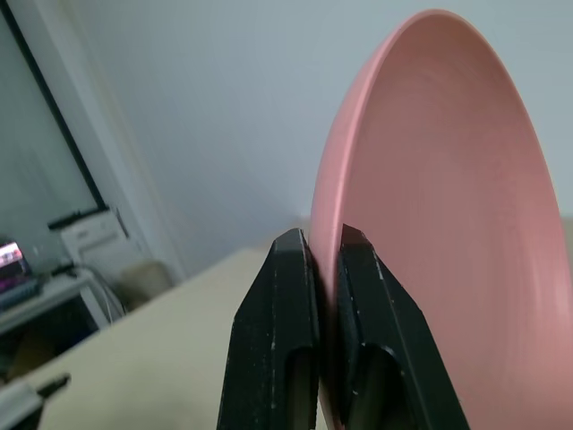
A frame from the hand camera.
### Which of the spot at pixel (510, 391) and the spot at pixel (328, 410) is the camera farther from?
spot at pixel (510, 391)

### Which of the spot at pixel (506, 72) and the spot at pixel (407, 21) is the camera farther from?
spot at pixel (506, 72)

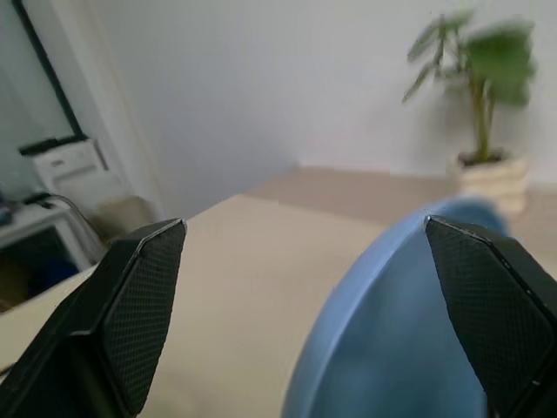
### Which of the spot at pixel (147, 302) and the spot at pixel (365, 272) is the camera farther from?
spot at pixel (365, 272)

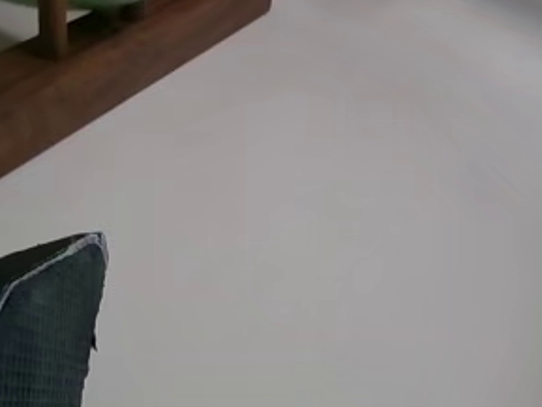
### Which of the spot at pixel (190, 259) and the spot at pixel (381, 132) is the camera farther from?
spot at pixel (381, 132)

